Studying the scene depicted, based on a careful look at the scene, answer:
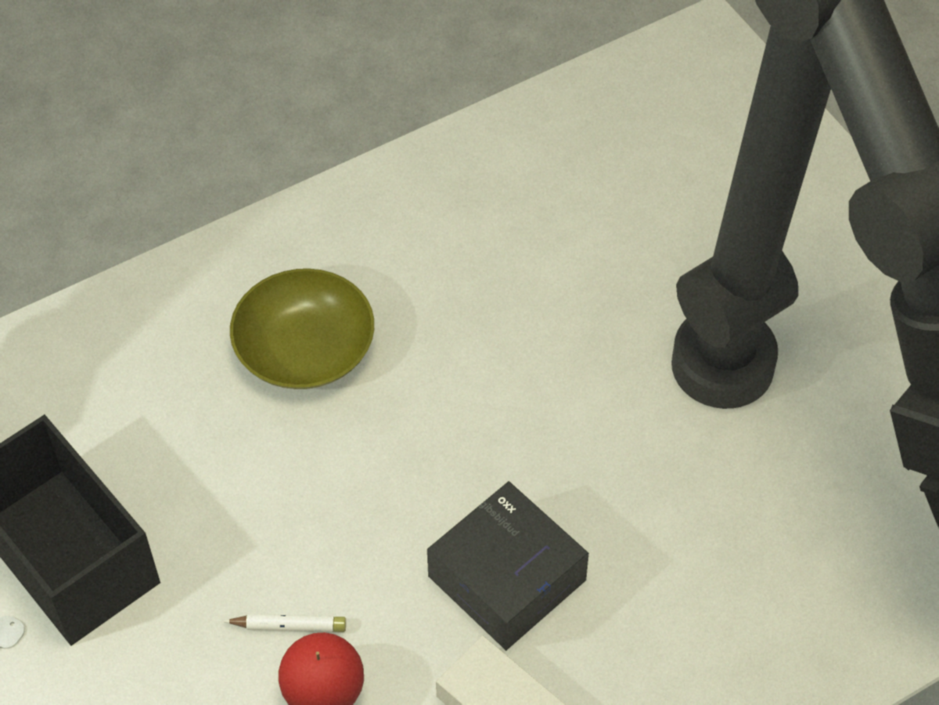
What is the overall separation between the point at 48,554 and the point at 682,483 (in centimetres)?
52.5

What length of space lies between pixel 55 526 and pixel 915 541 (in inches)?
27.74

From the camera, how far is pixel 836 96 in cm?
122.3

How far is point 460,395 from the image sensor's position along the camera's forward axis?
5.358ft

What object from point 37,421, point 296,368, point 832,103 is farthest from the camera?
point 832,103

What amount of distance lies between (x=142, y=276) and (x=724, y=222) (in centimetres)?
54.8

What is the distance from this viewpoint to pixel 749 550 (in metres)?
1.55

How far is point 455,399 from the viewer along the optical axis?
1.63 meters

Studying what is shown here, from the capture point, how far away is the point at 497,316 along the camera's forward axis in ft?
5.51

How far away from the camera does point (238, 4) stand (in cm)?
304.0

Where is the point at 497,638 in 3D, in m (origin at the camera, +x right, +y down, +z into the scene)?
(0.022, 0.225, 1.495)

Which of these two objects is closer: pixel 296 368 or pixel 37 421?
pixel 37 421

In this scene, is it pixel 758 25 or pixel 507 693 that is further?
pixel 758 25

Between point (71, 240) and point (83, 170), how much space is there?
13.2 cm

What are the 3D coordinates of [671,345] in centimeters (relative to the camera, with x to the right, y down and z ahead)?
(17.7, -0.7, 166.2)

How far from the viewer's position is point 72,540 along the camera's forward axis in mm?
1553

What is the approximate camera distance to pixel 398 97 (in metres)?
2.93

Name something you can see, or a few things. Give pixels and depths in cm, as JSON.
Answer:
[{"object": "box", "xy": [507, 565], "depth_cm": 148.7}, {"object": "bowl", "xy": [302, 328], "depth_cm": 166.8}]
